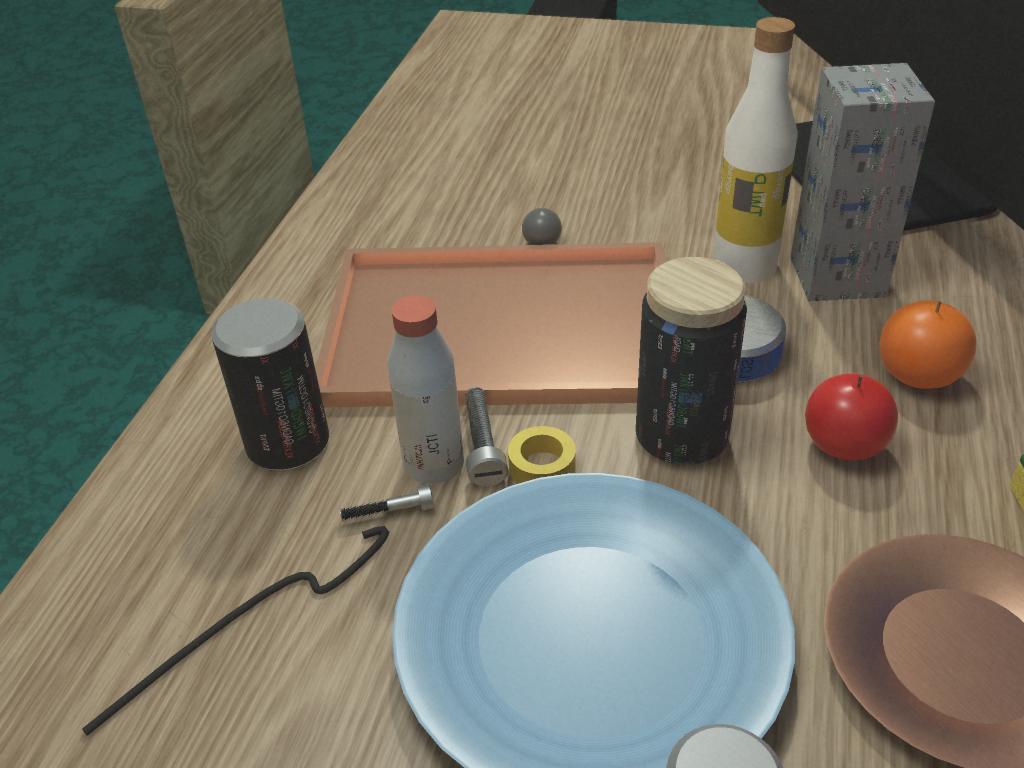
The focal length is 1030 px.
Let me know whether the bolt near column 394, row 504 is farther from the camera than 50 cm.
yep
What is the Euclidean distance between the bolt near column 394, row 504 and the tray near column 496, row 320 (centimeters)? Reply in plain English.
The distance is about 23.6 cm.
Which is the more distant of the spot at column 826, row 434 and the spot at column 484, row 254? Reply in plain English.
The farther one is the spot at column 484, row 254.
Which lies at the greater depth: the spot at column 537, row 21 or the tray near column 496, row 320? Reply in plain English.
The spot at column 537, row 21 lies farther out.
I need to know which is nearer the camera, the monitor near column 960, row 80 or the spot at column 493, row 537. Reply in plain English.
Pretty sure it's the spot at column 493, row 537.
